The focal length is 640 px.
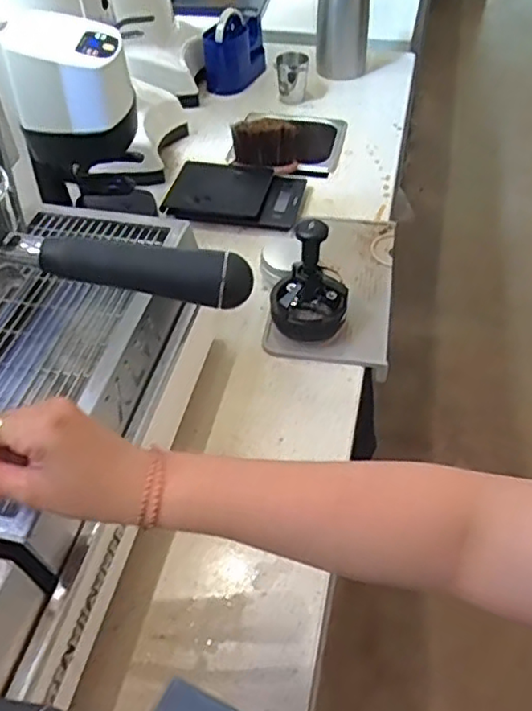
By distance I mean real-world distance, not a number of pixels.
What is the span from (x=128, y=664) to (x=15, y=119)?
1.847ft

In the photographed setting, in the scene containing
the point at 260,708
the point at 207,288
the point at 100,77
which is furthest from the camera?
the point at 100,77

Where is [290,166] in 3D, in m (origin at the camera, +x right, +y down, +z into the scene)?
(0.035, -0.271, 0.917)

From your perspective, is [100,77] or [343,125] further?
[343,125]

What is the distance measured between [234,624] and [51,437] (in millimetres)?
262

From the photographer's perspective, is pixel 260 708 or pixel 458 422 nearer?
pixel 260 708

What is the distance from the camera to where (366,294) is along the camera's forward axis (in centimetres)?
76.2

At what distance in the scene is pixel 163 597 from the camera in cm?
53.4

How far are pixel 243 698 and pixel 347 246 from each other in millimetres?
526

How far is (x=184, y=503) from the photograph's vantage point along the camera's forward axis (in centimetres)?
37.2

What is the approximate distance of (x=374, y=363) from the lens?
2.285ft

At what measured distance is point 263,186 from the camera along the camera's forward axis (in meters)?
0.872

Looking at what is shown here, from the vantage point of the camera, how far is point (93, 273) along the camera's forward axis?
38.6cm

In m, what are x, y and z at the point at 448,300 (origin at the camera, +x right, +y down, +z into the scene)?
(0.475, -0.143, 1.658)

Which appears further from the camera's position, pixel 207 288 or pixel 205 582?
pixel 205 582

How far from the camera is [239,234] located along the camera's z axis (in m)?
0.845

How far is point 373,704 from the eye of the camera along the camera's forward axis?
1114 millimetres

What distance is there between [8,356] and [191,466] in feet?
0.705

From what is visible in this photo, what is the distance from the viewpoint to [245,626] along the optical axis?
522 mm

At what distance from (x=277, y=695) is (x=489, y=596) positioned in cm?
21.3

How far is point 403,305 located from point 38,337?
124.0cm

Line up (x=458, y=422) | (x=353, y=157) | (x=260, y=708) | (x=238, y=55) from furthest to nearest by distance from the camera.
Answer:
(x=458, y=422), (x=238, y=55), (x=353, y=157), (x=260, y=708)

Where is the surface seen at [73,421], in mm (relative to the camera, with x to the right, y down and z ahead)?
(-108, 37, 361)
